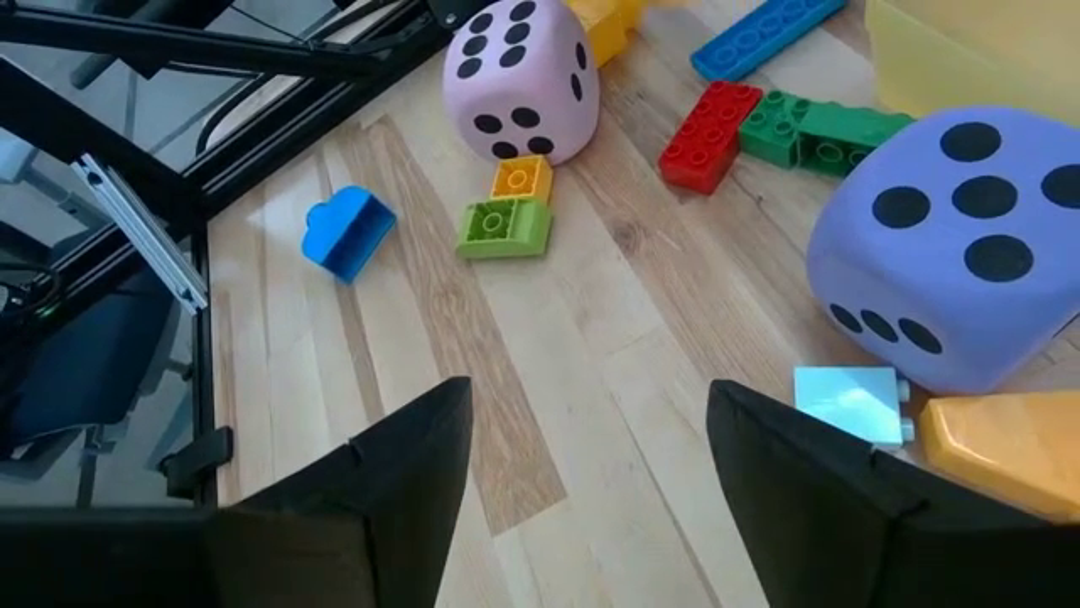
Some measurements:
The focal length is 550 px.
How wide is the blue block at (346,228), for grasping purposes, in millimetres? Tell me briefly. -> For the blue block at (346,228), the width is 59mm.
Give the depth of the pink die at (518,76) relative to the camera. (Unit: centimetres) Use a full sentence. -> The distance from the camera to the pink die at (518,76) is 30.8cm.
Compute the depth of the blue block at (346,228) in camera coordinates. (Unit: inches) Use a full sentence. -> Measured from the camera, the blue block at (346,228) is 15.3in away.
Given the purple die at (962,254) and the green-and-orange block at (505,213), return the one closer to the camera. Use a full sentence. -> Of the green-and-orange block at (505,213) and the purple die at (962,254), the one nearer the lens is the purple die.
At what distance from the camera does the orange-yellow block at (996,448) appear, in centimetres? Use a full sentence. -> The range from the camera to the orange-yellow block at (996,448) is 19.0cm.
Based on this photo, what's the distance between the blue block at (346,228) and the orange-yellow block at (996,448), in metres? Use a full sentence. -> The distance separating the blue block at (346,228) and the orange-yellow block at (996,448) is roughly 0.373m.
